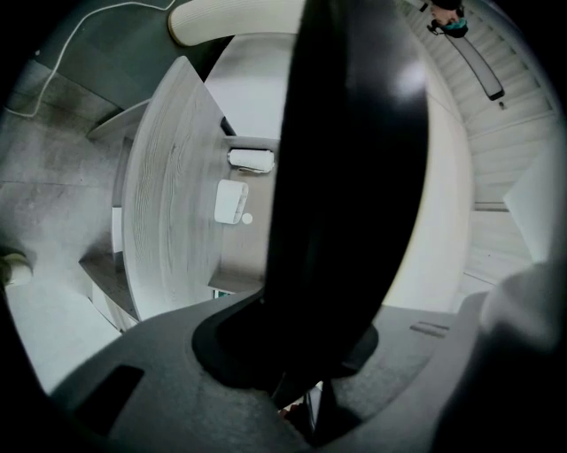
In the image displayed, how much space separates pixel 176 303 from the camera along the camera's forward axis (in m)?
0.304

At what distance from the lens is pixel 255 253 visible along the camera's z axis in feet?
2.030

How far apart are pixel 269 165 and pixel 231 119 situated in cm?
29.8

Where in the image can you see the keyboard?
(354, 177)

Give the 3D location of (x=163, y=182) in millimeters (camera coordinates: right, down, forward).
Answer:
(-273, -95, 232)

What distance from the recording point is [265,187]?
0.593 m

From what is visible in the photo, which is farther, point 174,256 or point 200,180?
point 200,180

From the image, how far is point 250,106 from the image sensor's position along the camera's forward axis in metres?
0.428

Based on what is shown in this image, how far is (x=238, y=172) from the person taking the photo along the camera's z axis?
1.924 feet

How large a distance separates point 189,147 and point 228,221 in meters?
0.307

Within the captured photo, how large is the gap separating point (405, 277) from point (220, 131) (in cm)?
122.0

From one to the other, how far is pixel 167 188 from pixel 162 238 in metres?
0.119

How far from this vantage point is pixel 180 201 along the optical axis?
0.987 feet

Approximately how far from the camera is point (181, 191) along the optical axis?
0.976ft

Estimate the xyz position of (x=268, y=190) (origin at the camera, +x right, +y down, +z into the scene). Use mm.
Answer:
(-72, -157, 595)

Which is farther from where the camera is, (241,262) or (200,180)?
(241,262)

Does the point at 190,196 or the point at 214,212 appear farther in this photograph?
the point at 214,212

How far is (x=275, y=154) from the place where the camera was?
54.2 cm
